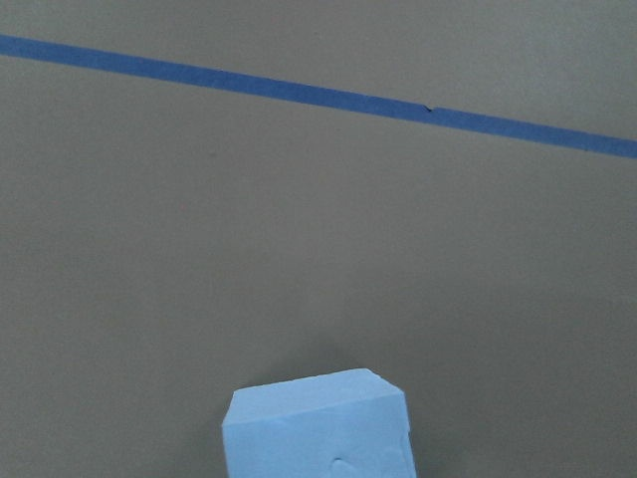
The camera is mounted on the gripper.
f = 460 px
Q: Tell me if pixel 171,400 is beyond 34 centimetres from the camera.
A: No.
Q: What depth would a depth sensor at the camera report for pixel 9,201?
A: Close to 21.0 centimetres.
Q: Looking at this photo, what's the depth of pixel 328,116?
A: The camera is 23.3 centimetres from pixel 328,116.
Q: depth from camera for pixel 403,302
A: Approximately 22.3 centimetres.
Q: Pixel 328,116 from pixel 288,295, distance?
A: It comes to 9.2 centimetres.
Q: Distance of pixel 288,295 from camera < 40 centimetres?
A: Yes.
